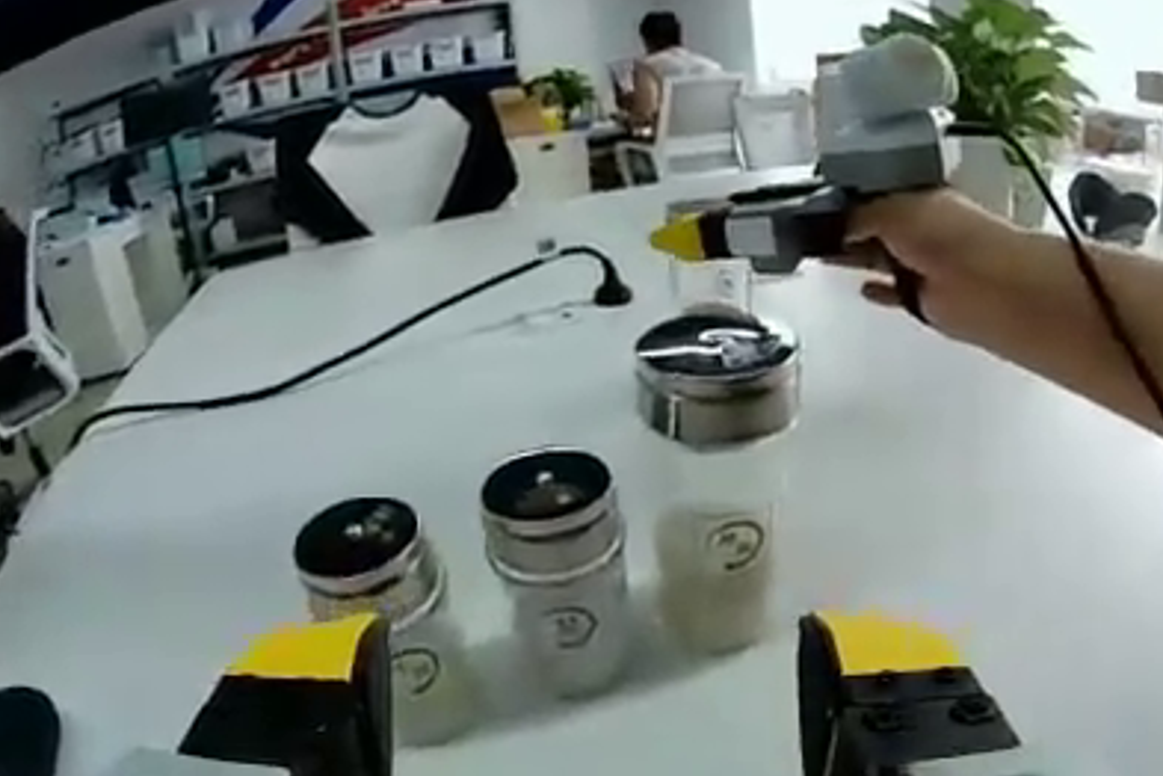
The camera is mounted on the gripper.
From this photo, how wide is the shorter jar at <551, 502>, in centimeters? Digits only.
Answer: 3.9
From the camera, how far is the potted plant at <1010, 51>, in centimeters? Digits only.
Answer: 69.6
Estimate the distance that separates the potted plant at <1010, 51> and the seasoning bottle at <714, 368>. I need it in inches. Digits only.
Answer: 35.0
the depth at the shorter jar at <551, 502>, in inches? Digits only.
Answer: 7.4
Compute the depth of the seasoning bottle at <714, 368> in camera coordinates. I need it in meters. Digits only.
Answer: 0.188
